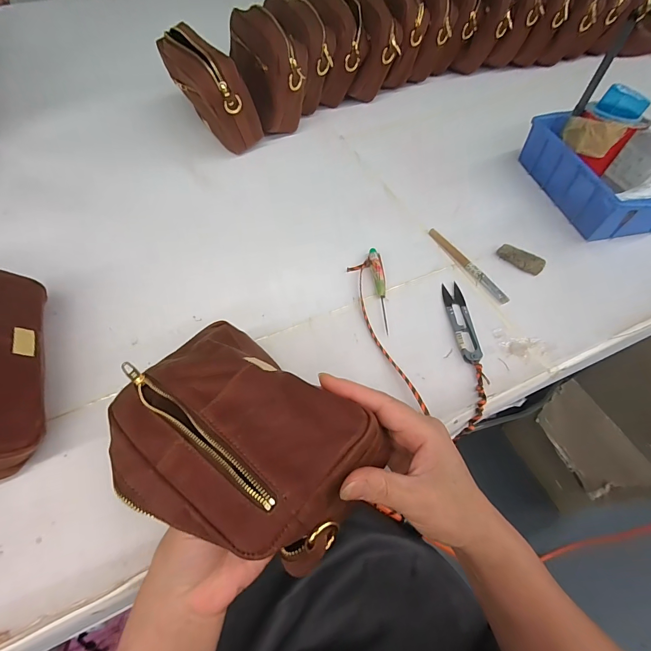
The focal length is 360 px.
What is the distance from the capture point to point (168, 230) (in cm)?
47.5

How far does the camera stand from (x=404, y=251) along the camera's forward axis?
1.458ft

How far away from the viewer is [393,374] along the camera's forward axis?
0.345 meters

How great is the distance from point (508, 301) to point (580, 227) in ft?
0.550

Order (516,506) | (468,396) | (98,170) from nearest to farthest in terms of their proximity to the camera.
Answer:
(468,396), (98,170), (516,506)

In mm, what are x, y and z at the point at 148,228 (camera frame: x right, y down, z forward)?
(-234, -129, 475)

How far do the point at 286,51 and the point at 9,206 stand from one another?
44.2cm

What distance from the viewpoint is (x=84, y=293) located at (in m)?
0.404

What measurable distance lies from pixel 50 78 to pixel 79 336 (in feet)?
2.231

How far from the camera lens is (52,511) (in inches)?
11.31

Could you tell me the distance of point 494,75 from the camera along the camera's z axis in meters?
0.725

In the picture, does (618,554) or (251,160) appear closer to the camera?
(251,160)

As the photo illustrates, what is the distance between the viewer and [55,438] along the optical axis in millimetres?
317

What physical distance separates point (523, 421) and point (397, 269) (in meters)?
0.773

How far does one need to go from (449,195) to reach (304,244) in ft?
0.755

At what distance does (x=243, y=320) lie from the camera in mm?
384

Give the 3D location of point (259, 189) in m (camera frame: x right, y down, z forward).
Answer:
(-0.096, -0.199, 0.524)

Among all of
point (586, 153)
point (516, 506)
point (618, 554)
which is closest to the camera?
point (586, 153)

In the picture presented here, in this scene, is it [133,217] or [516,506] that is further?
[516,506]

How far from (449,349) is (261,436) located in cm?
22.2

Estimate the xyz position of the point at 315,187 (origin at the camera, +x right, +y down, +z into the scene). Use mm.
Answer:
(-15, -201, 520)

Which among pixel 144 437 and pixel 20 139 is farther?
pixel 20 139

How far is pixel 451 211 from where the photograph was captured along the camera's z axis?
495 mm
